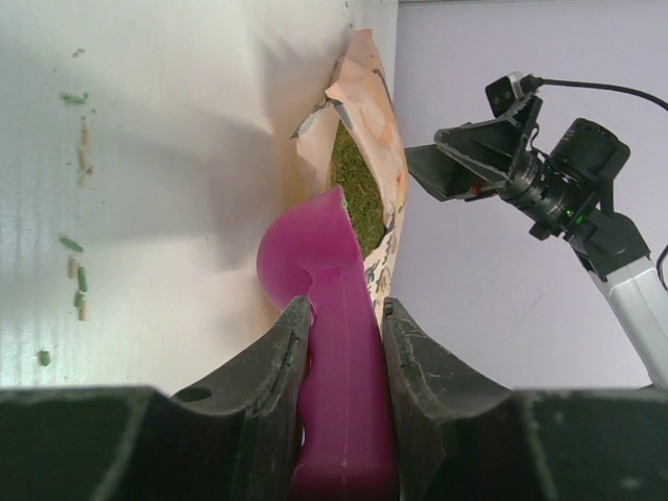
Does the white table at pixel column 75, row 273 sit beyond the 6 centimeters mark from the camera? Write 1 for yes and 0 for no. 1
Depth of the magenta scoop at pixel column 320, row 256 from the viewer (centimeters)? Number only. 18.6
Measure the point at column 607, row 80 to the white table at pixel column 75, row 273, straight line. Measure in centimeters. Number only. 93.6
